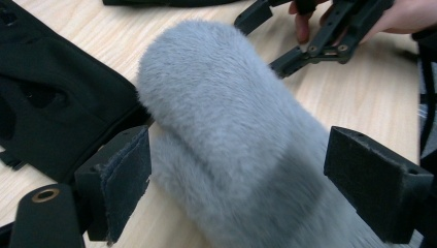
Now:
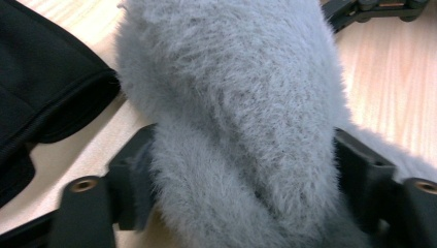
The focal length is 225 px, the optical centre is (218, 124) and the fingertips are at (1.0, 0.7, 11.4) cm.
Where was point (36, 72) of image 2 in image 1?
[105, 102]
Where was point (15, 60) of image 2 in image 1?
[93, 94]
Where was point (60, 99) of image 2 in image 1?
[121, 118]
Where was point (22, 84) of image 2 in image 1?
[98, 108]
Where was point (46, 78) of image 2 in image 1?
[112, 105]
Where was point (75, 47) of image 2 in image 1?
[126, 85]
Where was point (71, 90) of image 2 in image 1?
[127, 112]
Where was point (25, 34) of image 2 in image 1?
[98, 78]
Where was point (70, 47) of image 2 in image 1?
[123, 85]
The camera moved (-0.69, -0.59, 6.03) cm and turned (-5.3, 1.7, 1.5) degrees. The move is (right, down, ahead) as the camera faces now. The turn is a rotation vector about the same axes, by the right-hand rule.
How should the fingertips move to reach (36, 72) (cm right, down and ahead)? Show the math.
Same point in image 1: (105, 102)
Lens distortion: small
With the camera's turn undone = (105, 102) rotated by (5.3, -1.7, -1.5) degrees = (94, 83)
Parallax in x = 94 − 36 = 58 px
Pixels from centre = 94 − 218 = -124 px
Depth = (focal length × move right − pixels from centre × move ahead) ÷ parallax = (225 × (-0.69) − (-124) × 6.03) ÷ 58 = (-155.25 − (-747.72)) ÷ 58 = 592.47 ÷ 58 = 10.2 cm
Right of the camera ≈ -8.4 cm
Down from the camera ≈ -2.4 cm
Offset = (right, down, depth) − fingertips = (-8.4, -2.4, 10.2) − (1.0, 0.7, 11.4) = (-9.4, -3.1, -1.2) cm
Between the fingers? no
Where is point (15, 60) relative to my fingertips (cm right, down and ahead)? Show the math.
Same point in image 1: (93, 94)
Lens distortion: small
With the camera's turn undone = (93, 94) rotated by (5.3, -1.7, -1.5) degrees = (81, 75)
Parallax in x = 81 − 15 = 66 px
Pixels from centre = 81 − 218 = -137 px
Depth = (focal length × move right − pixels from centre × move ahead) ÷ parallax = (225 × (-0.69) − (-137) × 6.03) ÷ 66 = (-155.25 − (-826.11)) ÷ 66 = 670.86 ÷ 66 = 10.2 cm
Right of the camera = (x − centre x) × depth ÷ focal length = (15 − 218) × 10.2 ÷ 225 = -9.2 cm
Down from the camera = (y − centre y) × depth ÷ focal length = (60 − 124) × 10.2 ÷ 225 = -2.9 cm
Offset = (right, down, depth) − fingertips = (-9.2, -2.9, 10.2) − (1.0, 0.7, 11.4) = (-10.2, -3.6, -1.2) cm
Between the fingers? no
